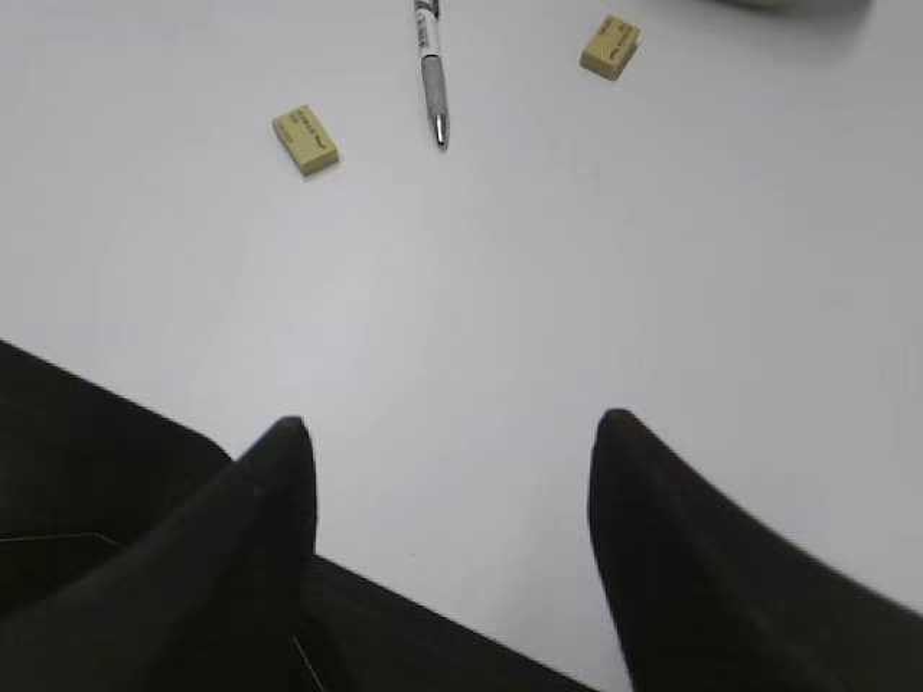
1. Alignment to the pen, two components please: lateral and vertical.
left by 0.4 inches; up by 2.2 inches
